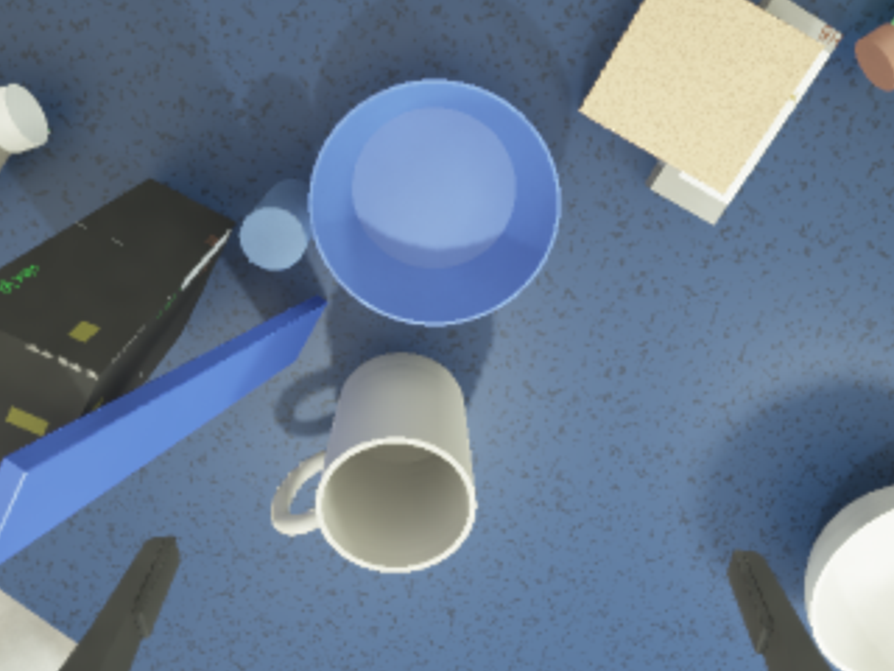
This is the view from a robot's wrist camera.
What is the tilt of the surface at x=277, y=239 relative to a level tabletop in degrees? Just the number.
0
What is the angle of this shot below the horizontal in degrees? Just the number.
66
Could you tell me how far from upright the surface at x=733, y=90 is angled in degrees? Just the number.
77
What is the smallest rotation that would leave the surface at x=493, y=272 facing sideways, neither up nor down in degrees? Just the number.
25
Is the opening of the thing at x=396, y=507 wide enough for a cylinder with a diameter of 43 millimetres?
Yes
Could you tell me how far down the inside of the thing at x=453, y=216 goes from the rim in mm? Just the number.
41
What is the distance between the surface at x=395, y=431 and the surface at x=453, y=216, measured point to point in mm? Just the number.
125
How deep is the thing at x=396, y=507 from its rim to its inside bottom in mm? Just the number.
93
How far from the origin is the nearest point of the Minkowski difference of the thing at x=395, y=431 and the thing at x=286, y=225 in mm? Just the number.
85
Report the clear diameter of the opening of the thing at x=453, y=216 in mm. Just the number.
121
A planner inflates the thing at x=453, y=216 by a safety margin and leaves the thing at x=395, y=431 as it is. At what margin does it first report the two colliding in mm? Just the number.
37
